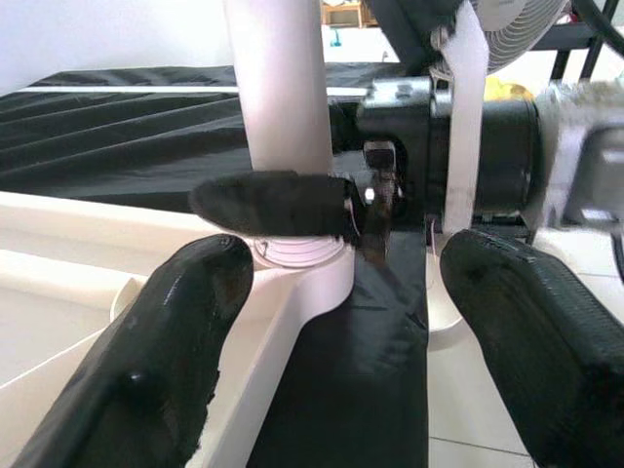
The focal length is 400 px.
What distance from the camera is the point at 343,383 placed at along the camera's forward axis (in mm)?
198

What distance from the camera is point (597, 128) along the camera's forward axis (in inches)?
4.93

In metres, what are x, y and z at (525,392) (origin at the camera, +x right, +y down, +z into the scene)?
(0.037, 0.028, 0.069)

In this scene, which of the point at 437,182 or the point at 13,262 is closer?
the point at 437,182

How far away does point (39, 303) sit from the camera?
0.752ft

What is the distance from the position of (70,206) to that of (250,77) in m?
0.198

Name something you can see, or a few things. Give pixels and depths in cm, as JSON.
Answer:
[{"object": "socket", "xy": [292, 255], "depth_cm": 19.8}]

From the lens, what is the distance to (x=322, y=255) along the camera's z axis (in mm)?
199

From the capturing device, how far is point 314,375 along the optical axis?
0.662ft

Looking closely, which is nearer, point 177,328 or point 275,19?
point 177,328

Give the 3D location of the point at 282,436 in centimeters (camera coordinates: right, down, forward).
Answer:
(-1.5, 9.2, 17.8)

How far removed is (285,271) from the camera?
0.199 m

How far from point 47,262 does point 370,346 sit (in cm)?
20.5

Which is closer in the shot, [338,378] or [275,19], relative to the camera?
[275,19]

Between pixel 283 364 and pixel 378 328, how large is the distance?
5.8 cm

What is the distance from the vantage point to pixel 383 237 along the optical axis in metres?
0.162

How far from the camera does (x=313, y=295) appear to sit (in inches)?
8.59

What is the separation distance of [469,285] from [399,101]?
0.082m
